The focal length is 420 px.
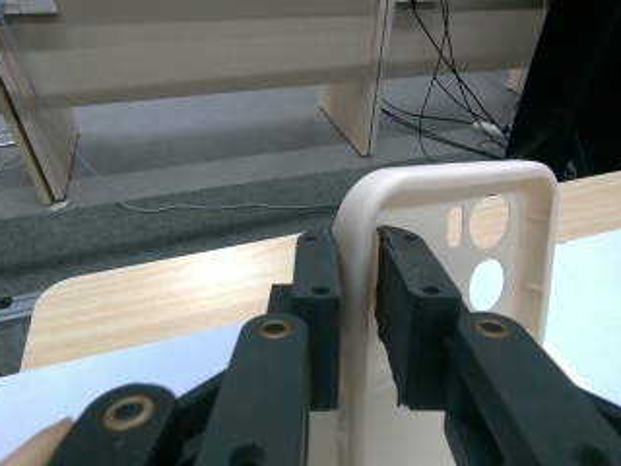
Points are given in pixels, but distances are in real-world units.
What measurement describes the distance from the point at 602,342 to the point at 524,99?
1.256 meters

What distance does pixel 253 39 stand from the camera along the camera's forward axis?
1.405 metres

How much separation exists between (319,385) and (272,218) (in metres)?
1.383

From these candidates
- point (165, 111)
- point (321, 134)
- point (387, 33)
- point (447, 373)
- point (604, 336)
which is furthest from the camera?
point (165, 111)

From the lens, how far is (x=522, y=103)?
131.3 cm

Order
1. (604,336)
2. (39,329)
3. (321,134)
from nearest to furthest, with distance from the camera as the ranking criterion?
(604,336)
(39,329)
(321,134)

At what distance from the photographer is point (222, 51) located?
4.603 feet

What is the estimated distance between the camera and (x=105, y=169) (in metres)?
1.671

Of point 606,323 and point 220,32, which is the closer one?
point 606,323

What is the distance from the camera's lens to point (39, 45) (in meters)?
1.222

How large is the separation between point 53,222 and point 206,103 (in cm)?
107.2

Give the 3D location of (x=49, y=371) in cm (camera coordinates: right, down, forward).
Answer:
(-14.7, 7.9, 23.9)

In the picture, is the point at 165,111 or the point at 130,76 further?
the point at 165,111

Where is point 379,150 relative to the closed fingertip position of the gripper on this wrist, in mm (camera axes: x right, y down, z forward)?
(288, -366, 1716)

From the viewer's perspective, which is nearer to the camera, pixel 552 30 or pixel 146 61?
pixel 552 30

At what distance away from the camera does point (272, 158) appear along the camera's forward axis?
178.6cm

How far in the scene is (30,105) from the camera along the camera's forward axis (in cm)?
130.2

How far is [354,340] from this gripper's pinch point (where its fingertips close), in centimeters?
2.2

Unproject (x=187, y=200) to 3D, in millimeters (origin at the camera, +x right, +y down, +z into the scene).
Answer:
(-442, -115, 1523)

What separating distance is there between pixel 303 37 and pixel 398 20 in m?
0.346

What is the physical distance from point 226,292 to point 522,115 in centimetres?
134.2

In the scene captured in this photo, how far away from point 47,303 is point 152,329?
0.278 feet

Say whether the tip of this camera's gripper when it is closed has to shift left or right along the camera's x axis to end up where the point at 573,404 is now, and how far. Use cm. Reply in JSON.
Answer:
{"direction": "right", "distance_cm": 2.0}

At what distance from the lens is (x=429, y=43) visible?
155.9cm

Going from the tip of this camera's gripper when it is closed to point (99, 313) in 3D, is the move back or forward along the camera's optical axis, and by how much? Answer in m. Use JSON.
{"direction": "forward", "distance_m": 0.183}

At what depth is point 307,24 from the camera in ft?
4.646

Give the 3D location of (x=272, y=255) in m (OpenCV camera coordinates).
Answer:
(-0.031, 0.018, 0.347)
